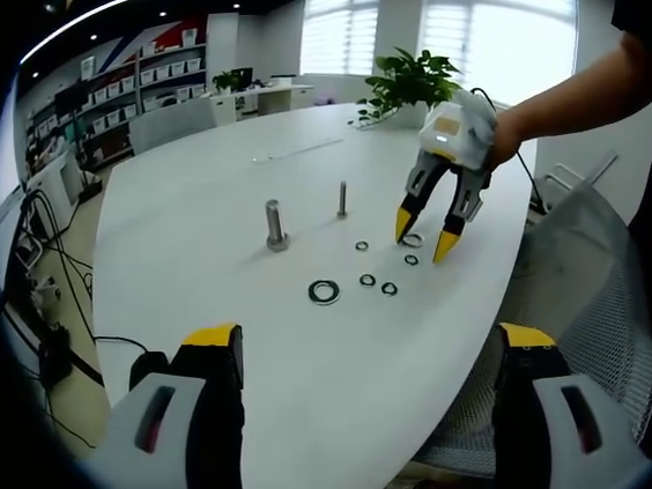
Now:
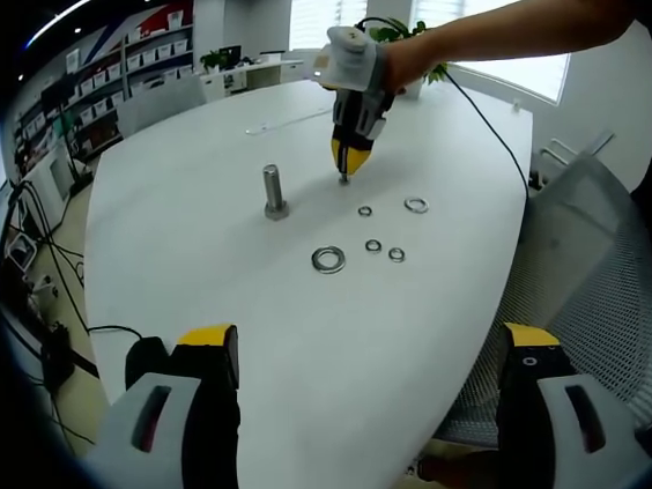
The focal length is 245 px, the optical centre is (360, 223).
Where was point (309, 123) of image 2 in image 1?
[315, 153]
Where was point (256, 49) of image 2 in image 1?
[267, 71]
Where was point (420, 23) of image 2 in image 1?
[425, 52]
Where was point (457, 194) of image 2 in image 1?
hidden
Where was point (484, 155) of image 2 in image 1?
hidden
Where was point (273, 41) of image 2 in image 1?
[284, 64]
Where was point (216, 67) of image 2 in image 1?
[228, 88]
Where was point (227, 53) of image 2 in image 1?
[238, 75]
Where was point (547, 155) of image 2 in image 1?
[551, 180]
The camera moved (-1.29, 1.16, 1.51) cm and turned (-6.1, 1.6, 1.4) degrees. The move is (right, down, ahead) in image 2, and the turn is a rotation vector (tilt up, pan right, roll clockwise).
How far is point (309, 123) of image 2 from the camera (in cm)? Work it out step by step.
In image 1: (315, 153)
Lens distortion: too large to triangulate
Estimated depth ≈ 58.3 cm
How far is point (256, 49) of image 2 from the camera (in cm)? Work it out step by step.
In image 1: (267, 71)
Lens distortion: too large to triangulate
Estimated depth ≈ 337.9 cm
